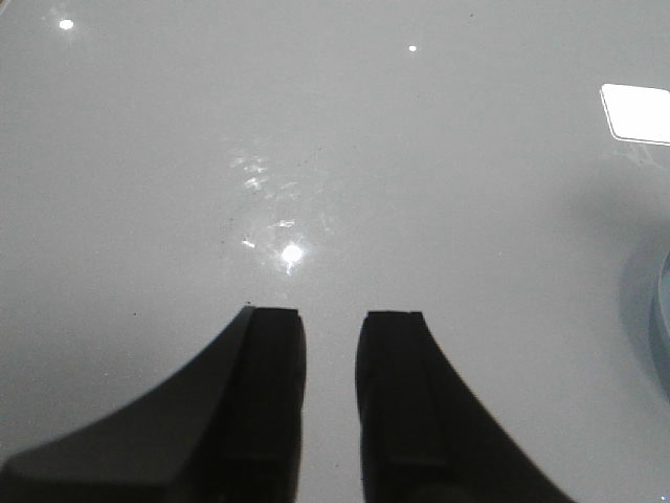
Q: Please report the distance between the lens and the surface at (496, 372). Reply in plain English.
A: It's about 33.3 centimetres away.
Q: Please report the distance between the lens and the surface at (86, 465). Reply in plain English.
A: It's about 6.1 centimetres away.
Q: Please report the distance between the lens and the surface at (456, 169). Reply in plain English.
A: It's about 42.8 centimetres away.
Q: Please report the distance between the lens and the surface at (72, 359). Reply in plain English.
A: It's about 32.0 centimetres away.
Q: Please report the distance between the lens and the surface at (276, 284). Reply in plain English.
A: It's about 35.8 centimetres away.
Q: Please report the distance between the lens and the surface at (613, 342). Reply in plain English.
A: It's about 35.1 centimetres away.
